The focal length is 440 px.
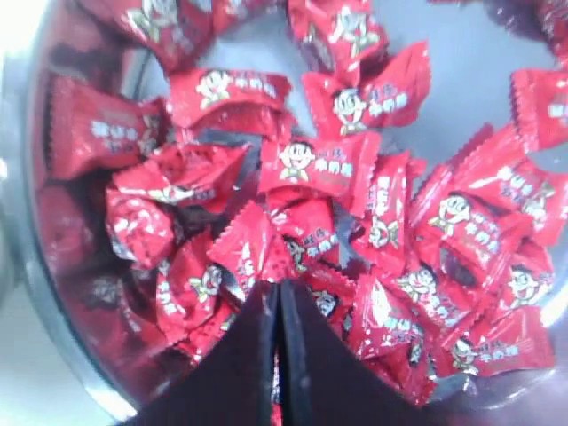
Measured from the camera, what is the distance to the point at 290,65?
6.35 inches

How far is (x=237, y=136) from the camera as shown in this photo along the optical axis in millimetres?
164

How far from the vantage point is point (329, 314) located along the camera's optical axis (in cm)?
16.5

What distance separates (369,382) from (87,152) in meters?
0.110

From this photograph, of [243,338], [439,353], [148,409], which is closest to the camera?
[148,409]

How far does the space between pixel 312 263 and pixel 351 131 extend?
0.050m

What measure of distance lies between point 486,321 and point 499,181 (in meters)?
0.054

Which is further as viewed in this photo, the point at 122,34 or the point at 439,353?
the point at 439,353

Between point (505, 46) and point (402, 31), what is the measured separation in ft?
0.129

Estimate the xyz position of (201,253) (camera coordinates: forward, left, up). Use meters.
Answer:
(0.163, 0.030, -0.022)

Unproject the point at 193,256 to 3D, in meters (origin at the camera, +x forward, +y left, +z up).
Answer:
(0.160, 0.032, -0.023)

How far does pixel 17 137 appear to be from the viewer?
0.412 ft

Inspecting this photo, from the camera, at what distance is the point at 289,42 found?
0.159 metres

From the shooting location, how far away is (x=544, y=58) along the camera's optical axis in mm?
165

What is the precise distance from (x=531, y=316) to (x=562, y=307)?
0.030 metres

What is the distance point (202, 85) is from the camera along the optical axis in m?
0.149

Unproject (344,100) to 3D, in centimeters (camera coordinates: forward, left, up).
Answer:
(15.0, -2.1, 3.2)

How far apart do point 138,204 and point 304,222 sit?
0.192 feet

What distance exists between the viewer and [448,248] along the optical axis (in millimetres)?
163

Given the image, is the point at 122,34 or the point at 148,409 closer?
the point at 148,409

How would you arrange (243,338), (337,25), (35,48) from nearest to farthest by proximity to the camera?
(243,338), (35,48), (337,25)

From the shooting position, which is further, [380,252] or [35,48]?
[380,252]

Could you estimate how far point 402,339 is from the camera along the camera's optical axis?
164mm
